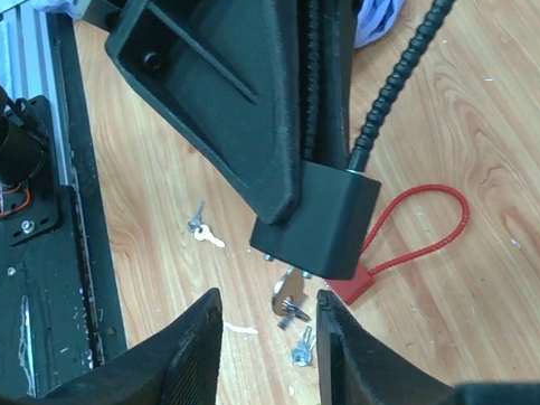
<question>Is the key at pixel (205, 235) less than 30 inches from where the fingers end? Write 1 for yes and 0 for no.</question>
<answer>1</answer>
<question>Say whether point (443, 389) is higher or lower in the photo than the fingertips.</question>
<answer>lower</answer>
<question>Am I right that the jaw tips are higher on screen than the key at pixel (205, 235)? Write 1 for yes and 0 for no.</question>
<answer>0</answer>
